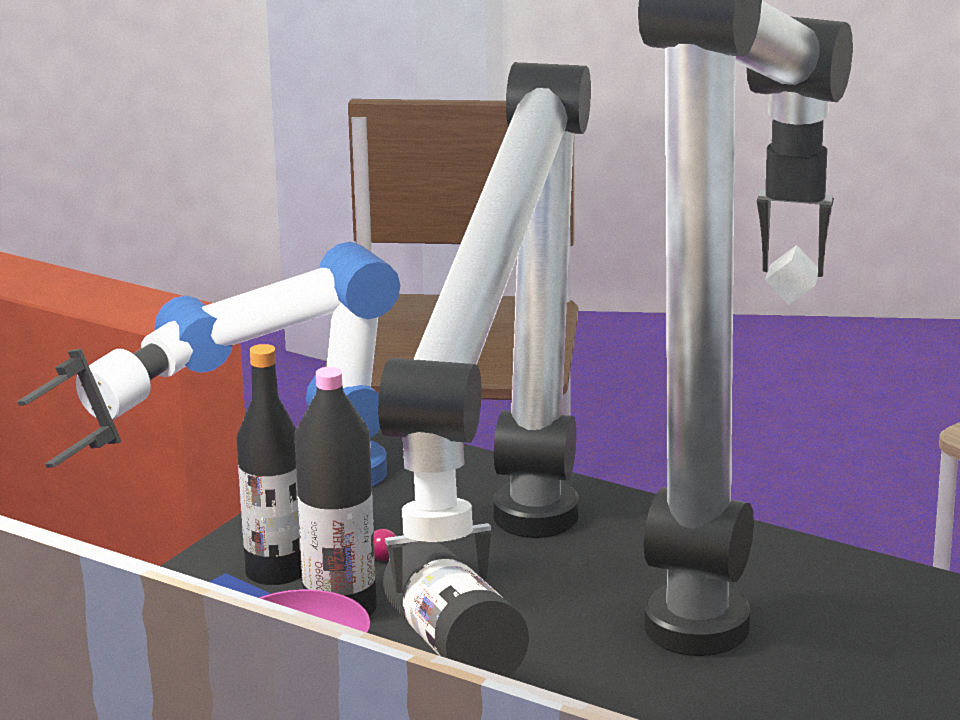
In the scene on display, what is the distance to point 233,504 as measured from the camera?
392.7 cm

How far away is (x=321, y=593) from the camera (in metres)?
2.653

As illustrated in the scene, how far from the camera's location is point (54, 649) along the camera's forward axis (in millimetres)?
2095

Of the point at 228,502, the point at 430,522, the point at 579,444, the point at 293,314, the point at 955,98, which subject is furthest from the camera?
the point at 955,98

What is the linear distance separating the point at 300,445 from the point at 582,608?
15.77 inches

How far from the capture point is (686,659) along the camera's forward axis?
2598mm

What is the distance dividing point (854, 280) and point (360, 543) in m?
2.904

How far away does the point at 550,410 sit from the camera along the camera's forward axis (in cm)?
283.9

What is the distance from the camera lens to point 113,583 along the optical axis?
79.39 inches

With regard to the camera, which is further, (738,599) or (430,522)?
(738,599)

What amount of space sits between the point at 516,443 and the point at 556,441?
51 mm

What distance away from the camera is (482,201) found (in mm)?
2585

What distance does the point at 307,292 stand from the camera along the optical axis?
292.6 centimetres

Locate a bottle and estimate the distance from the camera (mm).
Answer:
(335, 495), 2613 mm

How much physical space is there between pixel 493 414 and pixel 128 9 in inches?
51.35

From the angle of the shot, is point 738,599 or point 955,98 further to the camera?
point 955,98

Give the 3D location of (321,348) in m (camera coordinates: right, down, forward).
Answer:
(-0.365, -0.026, 5.174)

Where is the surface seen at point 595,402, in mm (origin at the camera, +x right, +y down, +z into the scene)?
(255, 94, 4956)
